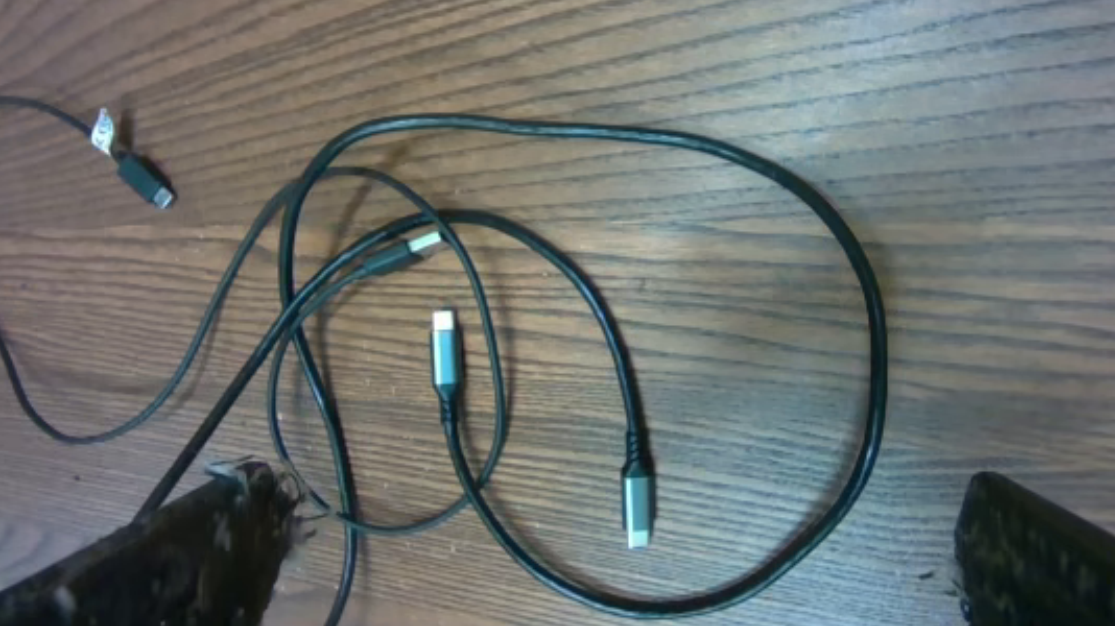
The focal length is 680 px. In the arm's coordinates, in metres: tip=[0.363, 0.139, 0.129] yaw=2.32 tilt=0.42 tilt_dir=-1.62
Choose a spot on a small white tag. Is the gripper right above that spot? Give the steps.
Small white tag: pixel (103, 132)
Where the gripper would land: (758, 309)
Gap right in the picture ≈ -0.288 m
Gap up in the picture ≈ 0.062 m
Picture right, in the arm's axes = (cos(yaw), sin(yaw)) = (cos(2.32), sin(2.32)) = (-0.681, 0.732)
Picture up, in the arm's axes = (-sin(yaw), cos(yaw)) = (-0.732, -0.681)
Move = gap right × picture right + gap up × picture up = -0.288 × (-0.681, 0.732) + 0.062 × (-0.732, -0.681) = (0.151, -0.253) m
New position = tip + move = (0.363, 0.139) + (0.151, -0.253) = (0.514, -0.114) m
Length of the move = √(0.151² + (-0.253)²) = 0.295 m
Lined up (within 0.02 m)? 0.295 ≥ 0.02, so no
